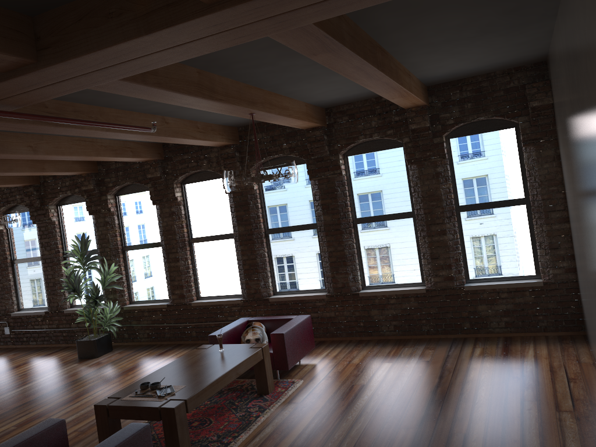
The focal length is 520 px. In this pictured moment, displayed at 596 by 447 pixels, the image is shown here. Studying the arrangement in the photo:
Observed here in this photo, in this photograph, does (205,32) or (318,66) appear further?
(318,66)

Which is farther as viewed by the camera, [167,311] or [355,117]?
[167,311]

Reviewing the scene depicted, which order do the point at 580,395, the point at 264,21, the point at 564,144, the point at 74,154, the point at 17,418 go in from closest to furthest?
the point at 264,21 → the point at 580,395 → the point at 564,144 → the point at 17,418 → the point at 74,154

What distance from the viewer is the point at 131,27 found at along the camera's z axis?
272 centimetres

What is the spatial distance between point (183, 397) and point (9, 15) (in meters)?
3.27

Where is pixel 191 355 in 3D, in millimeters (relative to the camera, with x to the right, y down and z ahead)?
(-1204, 1765, 5845)

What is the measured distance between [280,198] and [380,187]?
1607 millimetres

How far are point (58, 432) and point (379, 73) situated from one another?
4033 mm

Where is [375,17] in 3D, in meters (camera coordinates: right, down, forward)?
(0.57, -1.36, 3.84)

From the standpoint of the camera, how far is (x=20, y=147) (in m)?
6.16

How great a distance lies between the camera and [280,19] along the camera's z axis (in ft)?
9.00

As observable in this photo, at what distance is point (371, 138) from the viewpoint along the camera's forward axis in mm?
7217

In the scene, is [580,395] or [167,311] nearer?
[580,395]

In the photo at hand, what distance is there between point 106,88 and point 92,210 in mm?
6137

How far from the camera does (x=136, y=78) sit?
377cm

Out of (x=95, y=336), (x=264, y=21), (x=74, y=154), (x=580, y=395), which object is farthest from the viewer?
(x=95, y=336)

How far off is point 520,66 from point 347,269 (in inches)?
139

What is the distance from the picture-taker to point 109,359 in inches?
328

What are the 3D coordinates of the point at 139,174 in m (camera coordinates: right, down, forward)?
(-2.73, -0.43, 8.86)

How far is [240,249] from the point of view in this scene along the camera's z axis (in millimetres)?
8200

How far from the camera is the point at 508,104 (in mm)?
6492

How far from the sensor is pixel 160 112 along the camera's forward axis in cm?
612

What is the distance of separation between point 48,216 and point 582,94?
30.1ft
